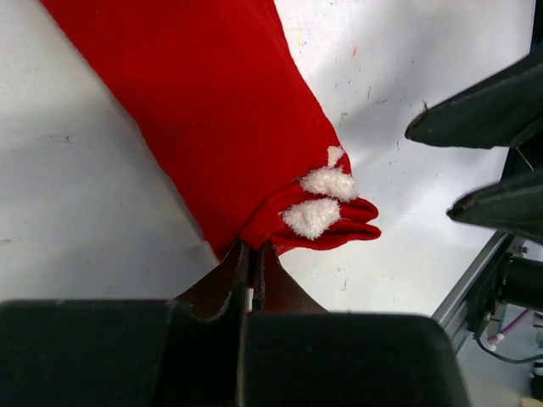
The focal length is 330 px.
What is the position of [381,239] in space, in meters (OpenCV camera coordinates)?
(0.081, 0.025, 0.243)

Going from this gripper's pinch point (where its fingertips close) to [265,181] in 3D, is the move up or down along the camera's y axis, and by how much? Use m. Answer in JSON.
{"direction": "up", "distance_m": 0.028}

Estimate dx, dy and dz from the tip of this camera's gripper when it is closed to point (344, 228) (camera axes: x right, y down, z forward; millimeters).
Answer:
(42, -7, 10)

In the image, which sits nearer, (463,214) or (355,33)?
(463,214)

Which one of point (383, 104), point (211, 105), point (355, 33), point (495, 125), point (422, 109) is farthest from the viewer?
point (422, 109)

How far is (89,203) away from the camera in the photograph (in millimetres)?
114

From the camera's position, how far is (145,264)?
12.9 cm

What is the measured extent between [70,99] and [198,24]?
5.0cm

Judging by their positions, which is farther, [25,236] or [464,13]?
[464,13]

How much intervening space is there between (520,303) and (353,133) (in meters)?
0.375

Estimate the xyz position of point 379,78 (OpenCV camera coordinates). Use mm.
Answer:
(72, -84, 218)

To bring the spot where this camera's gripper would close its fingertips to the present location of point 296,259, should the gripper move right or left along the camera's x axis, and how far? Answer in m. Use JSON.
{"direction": "right", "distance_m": 0.021}

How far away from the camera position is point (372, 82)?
21.3 centimetres

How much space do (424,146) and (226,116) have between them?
0.204 metres

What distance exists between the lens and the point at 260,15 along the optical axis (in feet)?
0.422

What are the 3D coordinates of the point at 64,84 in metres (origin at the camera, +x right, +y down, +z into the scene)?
(-0.065, -0.039, 0.105)

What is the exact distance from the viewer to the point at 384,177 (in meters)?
0.236

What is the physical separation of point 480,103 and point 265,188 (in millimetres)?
94

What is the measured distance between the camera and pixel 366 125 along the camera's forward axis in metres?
0.214

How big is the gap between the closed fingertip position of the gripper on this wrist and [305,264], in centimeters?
5.2

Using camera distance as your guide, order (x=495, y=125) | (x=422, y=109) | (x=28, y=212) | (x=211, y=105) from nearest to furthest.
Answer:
(x=28, y=212) → (x=211, y=105) → (x=495, y=125) → (x=422, y=109)

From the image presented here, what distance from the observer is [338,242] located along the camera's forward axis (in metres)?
0.158

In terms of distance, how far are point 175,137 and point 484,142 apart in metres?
0.142

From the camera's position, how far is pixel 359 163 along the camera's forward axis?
214mm

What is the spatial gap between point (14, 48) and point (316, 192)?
0.117 m

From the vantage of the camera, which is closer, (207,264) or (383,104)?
(207,264)

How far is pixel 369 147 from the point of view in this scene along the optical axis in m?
0.220
